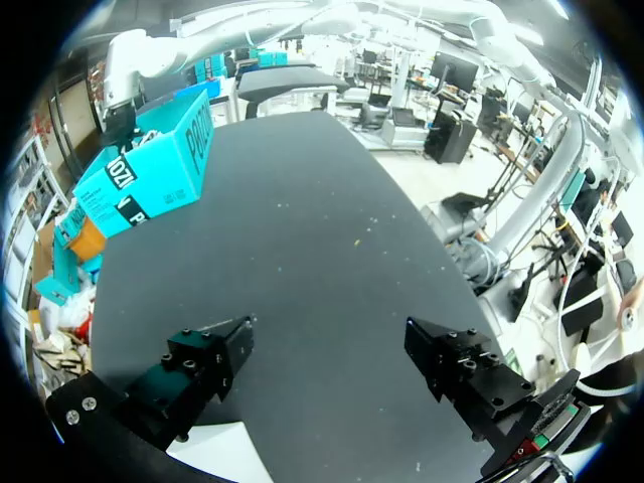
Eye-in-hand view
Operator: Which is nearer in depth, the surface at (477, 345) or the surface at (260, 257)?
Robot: the surface at (477, 345)
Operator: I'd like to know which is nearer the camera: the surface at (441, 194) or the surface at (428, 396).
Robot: the surface at (428, 396)
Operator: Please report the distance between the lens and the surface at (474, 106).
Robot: 2865 millimetres
